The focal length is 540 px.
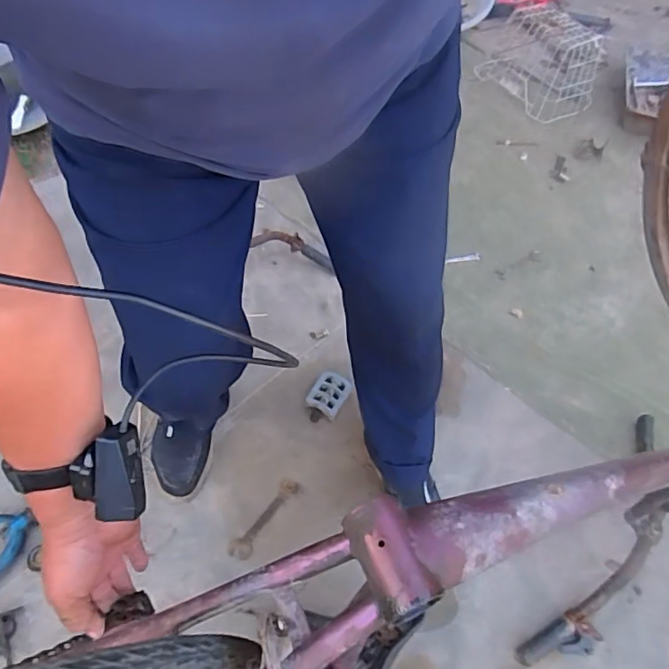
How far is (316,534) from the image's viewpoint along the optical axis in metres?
0.923

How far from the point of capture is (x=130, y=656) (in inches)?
11.12

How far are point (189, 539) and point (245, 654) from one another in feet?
1.927

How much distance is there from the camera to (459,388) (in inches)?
45.95

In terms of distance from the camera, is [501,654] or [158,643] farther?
[501,654]

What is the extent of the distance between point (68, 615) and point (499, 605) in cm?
74.5

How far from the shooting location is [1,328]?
317 millimetres

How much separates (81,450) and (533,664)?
2.586 feet

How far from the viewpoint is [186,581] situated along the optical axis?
87.8cm

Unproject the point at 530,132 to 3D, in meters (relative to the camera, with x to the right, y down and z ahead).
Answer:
(0.611, -0.628, 1.675)

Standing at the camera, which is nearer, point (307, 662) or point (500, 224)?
point (307, 662)

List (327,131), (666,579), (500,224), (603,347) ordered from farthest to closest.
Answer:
(500,224) → (603,347) → (666,579) → (327,131)

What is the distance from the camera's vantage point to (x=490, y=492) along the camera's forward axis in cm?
39.2

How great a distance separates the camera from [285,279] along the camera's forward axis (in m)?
1.231

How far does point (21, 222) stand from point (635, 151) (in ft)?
5.933

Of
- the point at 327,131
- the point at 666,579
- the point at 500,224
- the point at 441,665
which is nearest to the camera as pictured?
the point at 327,131

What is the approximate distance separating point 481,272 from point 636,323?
39.2 centimetres

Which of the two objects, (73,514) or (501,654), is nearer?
(73,514)

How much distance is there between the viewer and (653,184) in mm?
572

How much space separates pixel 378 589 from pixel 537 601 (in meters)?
0.739

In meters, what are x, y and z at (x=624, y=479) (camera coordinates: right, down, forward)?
(0.248, 0.124, 0.461)

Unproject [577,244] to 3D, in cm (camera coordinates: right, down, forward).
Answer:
(64.9, -24.0, 143.6)

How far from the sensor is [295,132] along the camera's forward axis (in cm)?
37.6
